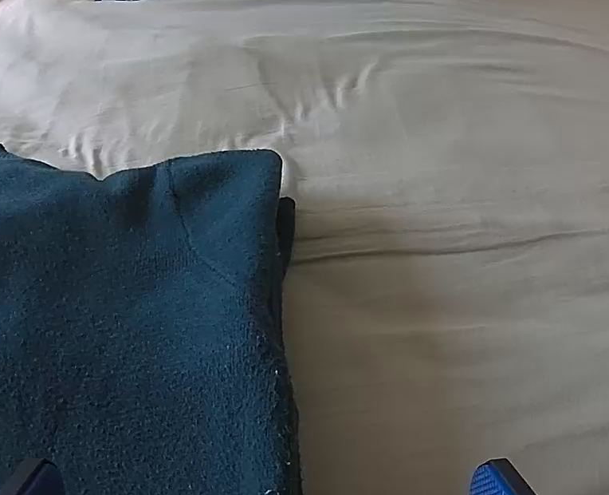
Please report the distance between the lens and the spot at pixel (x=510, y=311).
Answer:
About 0.271 m
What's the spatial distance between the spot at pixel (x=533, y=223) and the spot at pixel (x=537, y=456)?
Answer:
About 0.185 m
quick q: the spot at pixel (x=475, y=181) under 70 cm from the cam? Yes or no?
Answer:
Yes
